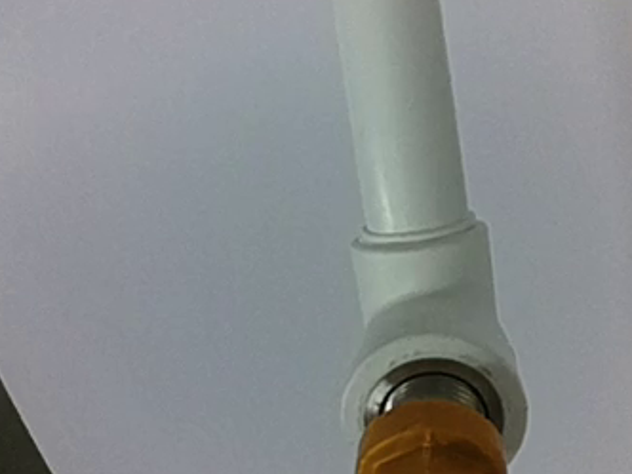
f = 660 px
Which lies at the greater depth: the spot at (187,434) or the spot at (326,303)?
[A] the spot at (187,434) [B] the spot at (326,303)
[A]
What's the as-the-crow-flies distance from the spot at (448,423) to the spot at (158,471)?
[A] 323 millimeters [B] 637 millimeters [C] 895 millimeters [D] 453 millimeters
[B]
The spot at (448,423) and the spot at (229,434): which of them is farther from the lens?
[A] the spot at (229,434) [B] the spot at (448,423)
[A]
How far are the spot at (326,303) and the spot at (229,434) from each other?
[A] 423 millimeters [B] 189 millimeters [C] 283 millimeters [D] 634 millimeters
[B]
From this vantage point, how far off is the spot at (311,457)?
[A] 607 millimeters [B] 360 millimeters
[A]
What is the range offset of the spot at (158,471) behind the spot at (113,200)?
[A] 196 millimeters [B] 304 millimeters [C] 126 millimeters
[C]
